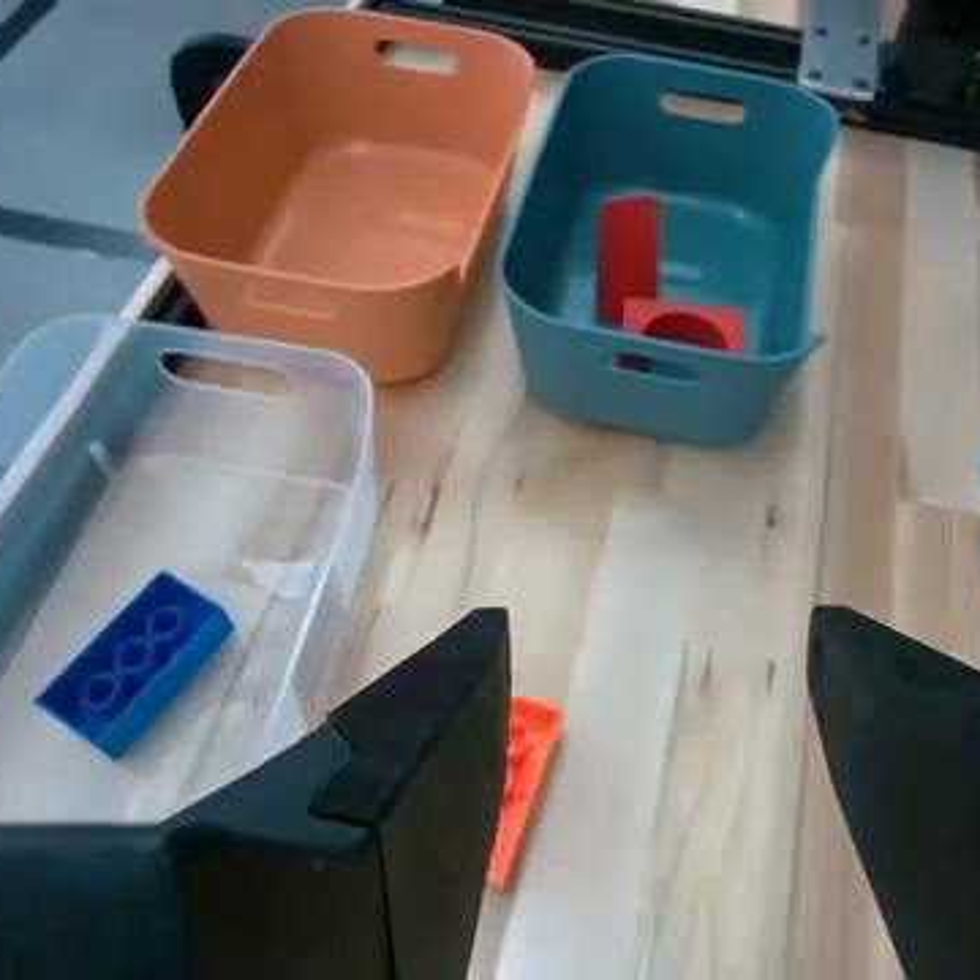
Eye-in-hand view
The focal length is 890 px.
Measured against the claw, the teal bin at (x=774, y=151) lies right.
From the hand camera's perspective, the teal bin at (x=774, y=151) is offset from the gripper centerline by 70 millimeters up.
The axial distance from the jaws to the teal bin at (x=774, y=151) is 429 millimeters.
